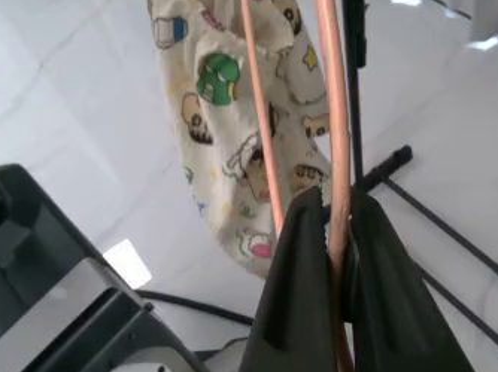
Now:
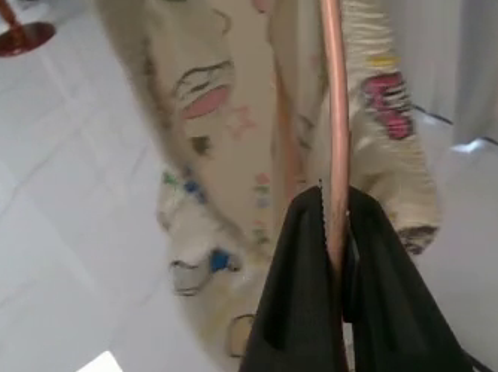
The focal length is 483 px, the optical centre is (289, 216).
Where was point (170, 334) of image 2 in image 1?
[184, 202]
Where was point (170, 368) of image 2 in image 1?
[183, 230]
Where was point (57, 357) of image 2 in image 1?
[82, 217]
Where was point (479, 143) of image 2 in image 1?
[496, 40]
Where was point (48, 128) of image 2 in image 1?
[69, 7]
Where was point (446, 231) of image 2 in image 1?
[451, 123]
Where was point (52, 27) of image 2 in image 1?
out of view
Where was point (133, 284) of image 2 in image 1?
[151, 157]
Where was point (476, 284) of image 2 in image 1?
[472, 173]
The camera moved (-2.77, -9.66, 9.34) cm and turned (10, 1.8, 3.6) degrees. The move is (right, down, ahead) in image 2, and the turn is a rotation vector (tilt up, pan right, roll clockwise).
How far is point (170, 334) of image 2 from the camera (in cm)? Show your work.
Same point in image 1: (184, 202)
Lens distortion: small
Without the rotation = (184, 202) rotated by (-10, -1.8, -3.6) degrees = (169, 294)
Shift in y = 294 − 334 = -40 px
Pixels from centre = 294 − 216 = 78 px
Depth = (focal length × move down − pixels from centre × move ahead) / shift = (483 × (-9.66) − 78 × 9.34) / (-40) = (-4665.78 − 728.52) / (-40) = -5394.3 / (-40) = 134.9 cm
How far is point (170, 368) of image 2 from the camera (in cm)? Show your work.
Same point in image 1: (183, 230)
Lens distortion: small
Without the rotation = (183, 230) rotated by (-10, -1.8, -3.6) degrees = (168, 323)
Shift in y = 323 − 368 = -45 px
Pixels from centre = 323 − 216 = 107 px
Depth = (focal length × move down − pixels from centre × move ahead) / shift = (483 × (-9.66) − 107 × 9.34) / (-45) = (-4665.78 − 999.38) / (-45) = -5665.16 / (-45) = 125.9 cm
